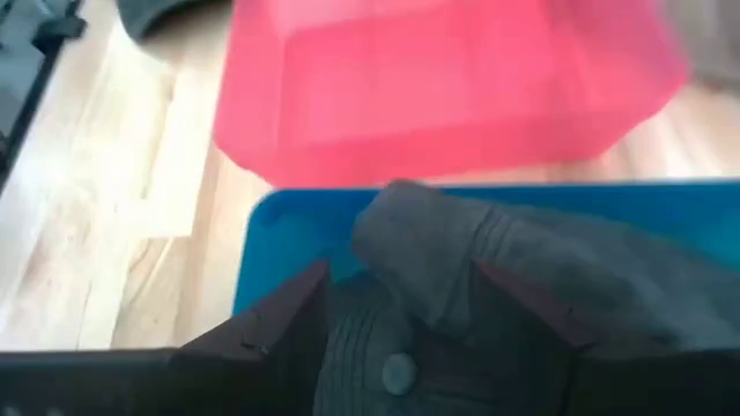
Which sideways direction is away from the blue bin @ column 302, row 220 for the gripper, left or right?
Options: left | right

right

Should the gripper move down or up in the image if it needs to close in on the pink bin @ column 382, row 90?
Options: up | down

up

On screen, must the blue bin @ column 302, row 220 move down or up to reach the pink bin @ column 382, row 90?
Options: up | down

up

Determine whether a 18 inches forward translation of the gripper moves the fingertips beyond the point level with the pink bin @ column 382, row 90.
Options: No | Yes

Yes

